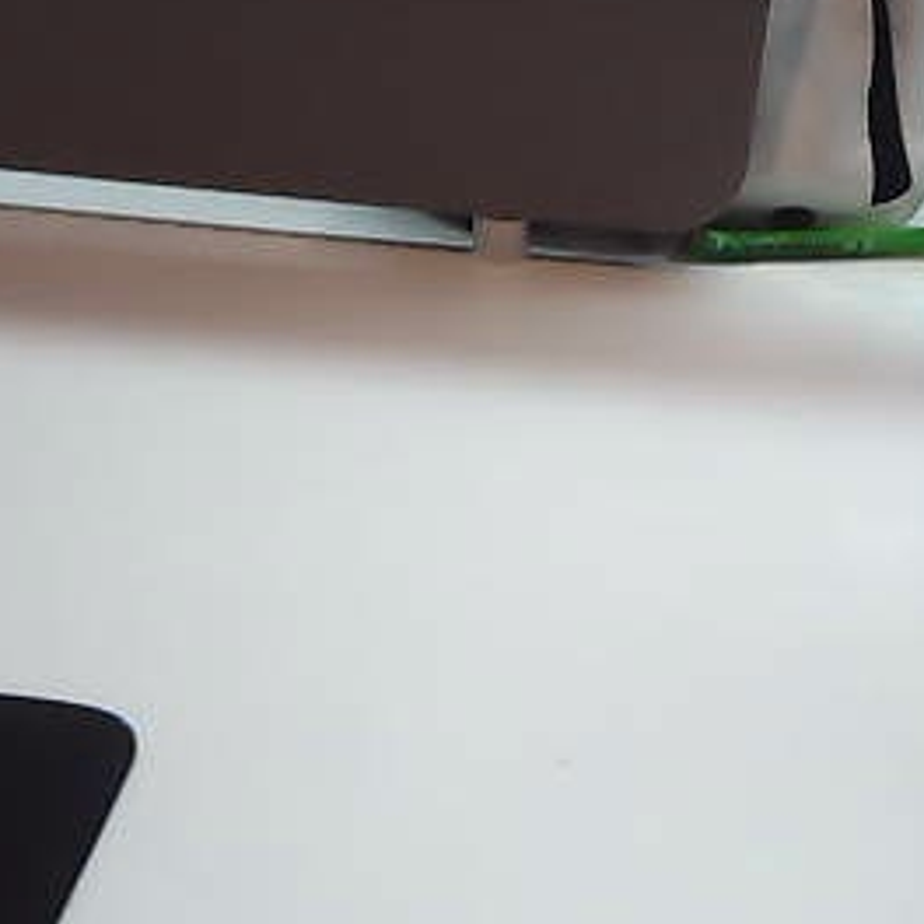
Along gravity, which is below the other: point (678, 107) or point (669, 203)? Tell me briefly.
Point (669, 203) is lower.
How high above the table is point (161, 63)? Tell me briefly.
Its height is 77 millimetres.
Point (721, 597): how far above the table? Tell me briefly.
It's 0 millimetres up.
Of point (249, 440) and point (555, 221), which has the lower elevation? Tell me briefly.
Point (249, 440) is lower.
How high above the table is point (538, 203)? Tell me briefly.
It's 32 millimetres up.
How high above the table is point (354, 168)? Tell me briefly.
It's 40 millimetres up.
